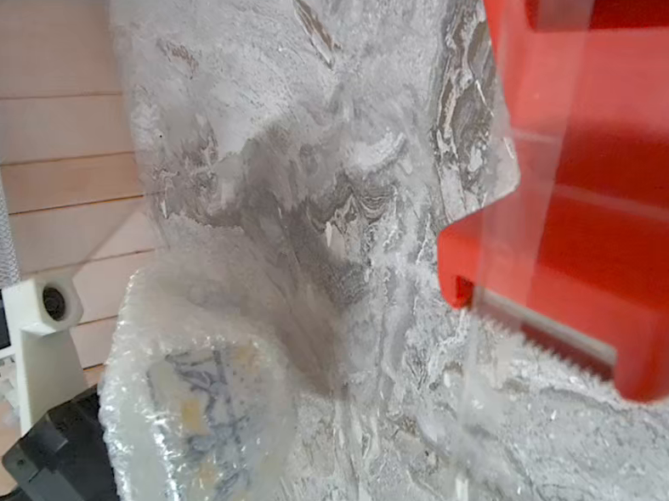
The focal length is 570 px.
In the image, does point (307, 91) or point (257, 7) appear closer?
point (307, 91)

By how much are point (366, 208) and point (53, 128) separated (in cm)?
61.2

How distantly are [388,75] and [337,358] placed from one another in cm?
15.9

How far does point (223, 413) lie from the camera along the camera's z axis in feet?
0.854

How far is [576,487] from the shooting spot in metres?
0.174

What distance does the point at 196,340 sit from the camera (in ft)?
0.843

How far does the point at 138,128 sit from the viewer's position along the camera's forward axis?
29.24 inches

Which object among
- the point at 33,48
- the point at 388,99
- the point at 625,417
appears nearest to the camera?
the point at 625,417

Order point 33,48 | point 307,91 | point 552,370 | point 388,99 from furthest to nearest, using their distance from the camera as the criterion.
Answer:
point 33,48
point 307,91
point 388,99
point 552,370

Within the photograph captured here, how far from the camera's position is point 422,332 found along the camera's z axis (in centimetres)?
24.1

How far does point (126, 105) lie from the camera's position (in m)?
0.748

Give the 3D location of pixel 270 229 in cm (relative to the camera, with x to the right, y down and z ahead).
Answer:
(-3.7, -1.3, 38.7)

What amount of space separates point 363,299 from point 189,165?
305 millimetres

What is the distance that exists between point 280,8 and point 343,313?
0.503ft

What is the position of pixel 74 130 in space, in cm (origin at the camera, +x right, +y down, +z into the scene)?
(-30.1, -13.8, 77.1)

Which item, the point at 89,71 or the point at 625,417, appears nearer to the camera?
the point at 625,417

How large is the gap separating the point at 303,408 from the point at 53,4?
1.998ft

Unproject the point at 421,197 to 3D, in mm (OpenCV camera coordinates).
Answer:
(35, -20, 223)

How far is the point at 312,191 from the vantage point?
1.037 ft

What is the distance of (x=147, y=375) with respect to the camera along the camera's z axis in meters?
0.246

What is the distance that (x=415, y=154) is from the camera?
0.221m

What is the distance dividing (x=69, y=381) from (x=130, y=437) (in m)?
0.152

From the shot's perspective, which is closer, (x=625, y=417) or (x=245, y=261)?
(x=625, y=417)
